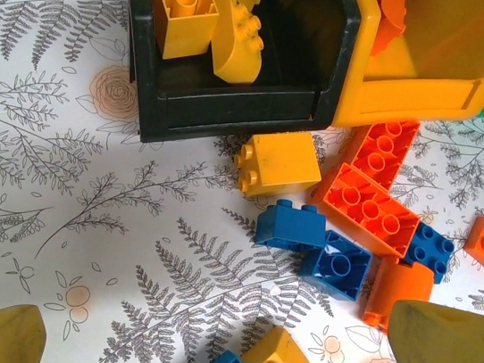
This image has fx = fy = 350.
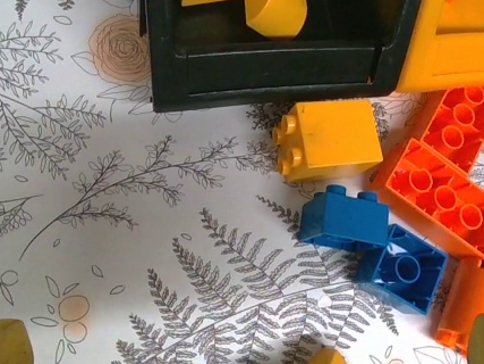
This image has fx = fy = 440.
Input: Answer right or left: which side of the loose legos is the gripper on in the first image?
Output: Left
